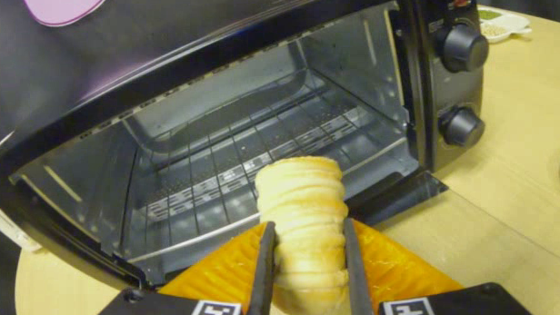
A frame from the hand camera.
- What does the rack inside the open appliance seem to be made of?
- Metal wire
- Who is nearer to the camera, the table at (524, 225) or the spot at pixel (346, 233)? Answer in a sentence.
- The spot at pixel (346, 233) is the nearer one.
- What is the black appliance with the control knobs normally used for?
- It is normally used for toasting, baking or heating food.
- Check if the spot at (505, 24) is closer to camera than the black toaster oven at (452, 10). Answer yes or no.
- no
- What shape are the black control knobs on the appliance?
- The knobs are round.
- What's the camera's distance to the spot at pixel (115, 92)? Use mm. Tell me briefly.
- About 110 mm from the camera.
